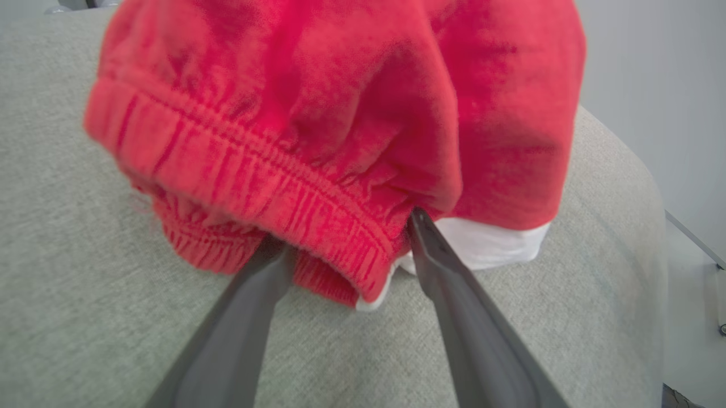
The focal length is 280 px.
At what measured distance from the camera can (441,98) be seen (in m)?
0.065

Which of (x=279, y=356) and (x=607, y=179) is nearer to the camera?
(x=279, y=356)

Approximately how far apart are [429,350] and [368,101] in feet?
0.338

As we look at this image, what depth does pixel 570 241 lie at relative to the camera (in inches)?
7.45

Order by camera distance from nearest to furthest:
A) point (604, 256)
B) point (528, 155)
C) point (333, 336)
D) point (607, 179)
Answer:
point (528, 155) → point (333, 336) → point (604, 256) → point (607, 179)

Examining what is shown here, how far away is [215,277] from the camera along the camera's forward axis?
0.332ft

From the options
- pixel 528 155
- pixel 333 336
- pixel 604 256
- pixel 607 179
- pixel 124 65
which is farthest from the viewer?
pixel 607 179

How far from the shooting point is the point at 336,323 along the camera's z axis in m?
0.107

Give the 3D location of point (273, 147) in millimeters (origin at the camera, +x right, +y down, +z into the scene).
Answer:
(-21, -12, 64)

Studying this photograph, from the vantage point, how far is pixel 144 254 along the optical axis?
0.098 metres

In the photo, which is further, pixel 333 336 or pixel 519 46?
pixel 333 336

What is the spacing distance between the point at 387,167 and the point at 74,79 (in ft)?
0.568

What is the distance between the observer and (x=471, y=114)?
77 millimetres

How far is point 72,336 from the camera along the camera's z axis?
0.079m

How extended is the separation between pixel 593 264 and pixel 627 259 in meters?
0.052

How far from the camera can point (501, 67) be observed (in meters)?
0.069

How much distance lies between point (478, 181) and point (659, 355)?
21.5 centimetres

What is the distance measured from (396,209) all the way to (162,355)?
0.088 m

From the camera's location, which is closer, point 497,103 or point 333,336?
point 497,103

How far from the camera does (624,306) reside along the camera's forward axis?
17.9 centimetres

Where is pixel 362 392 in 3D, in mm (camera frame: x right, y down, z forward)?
(0, 71, 98)

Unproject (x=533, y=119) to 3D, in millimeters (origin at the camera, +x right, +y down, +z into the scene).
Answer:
(46, -21, 73)

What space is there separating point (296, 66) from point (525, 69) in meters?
0.057
